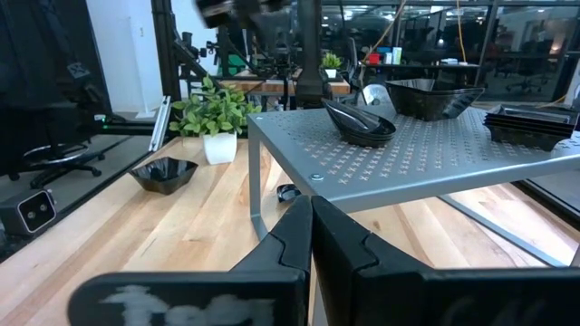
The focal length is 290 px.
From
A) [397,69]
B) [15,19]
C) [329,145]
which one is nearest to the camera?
[329,145]

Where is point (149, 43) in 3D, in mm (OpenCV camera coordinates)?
(-2009, -1747, 4232)

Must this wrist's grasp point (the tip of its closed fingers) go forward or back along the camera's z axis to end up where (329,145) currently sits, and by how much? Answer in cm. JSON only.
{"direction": "forward", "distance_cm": 15.2}

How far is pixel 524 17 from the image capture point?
413.5 cm

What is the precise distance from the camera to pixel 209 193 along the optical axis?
493 millimetres

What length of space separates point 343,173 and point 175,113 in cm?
65.0

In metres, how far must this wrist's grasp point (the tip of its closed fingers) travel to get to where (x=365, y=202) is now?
0.08

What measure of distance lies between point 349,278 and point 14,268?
42.3 cm

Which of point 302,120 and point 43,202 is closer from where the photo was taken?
point 302,120

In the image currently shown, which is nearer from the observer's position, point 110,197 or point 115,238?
point 115,238

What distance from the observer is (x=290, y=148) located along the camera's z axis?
9.84 inches

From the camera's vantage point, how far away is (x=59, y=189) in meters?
2.50

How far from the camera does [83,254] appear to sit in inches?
13.68

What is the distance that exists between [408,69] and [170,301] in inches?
165.24

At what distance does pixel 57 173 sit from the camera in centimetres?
275.6

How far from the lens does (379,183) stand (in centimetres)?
19.3

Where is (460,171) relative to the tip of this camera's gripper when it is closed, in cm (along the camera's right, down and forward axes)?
(11.3, -1.3, 10.1)

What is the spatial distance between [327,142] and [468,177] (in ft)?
0.38

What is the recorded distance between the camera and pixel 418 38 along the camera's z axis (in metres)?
3.99

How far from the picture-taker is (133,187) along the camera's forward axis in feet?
1.66

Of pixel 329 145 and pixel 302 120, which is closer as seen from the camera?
pixel 329 145

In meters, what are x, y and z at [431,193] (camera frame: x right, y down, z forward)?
(0.096, 0.020, 0.196)

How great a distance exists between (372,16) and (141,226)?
423.0 cm

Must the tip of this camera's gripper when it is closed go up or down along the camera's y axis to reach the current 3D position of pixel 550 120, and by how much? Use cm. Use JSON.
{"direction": "up", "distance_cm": 5.4}

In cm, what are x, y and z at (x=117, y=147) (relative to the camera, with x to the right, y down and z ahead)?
(-200.8, -19.3, 342.9)

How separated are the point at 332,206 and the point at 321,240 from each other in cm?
1.3

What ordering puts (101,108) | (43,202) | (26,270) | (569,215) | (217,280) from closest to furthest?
(217,280)
(26,270)
(43,202)
(569,215)
(101,108)
